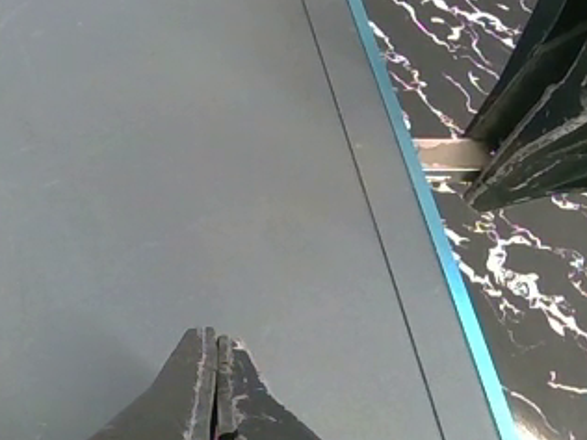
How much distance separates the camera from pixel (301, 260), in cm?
21.1 cm.
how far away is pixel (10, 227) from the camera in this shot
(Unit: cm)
20.2 cm.
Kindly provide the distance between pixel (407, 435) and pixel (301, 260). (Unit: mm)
56 mm.
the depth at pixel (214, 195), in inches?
8.5 in.
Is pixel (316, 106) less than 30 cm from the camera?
Yes.
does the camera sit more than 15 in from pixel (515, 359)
Yes.
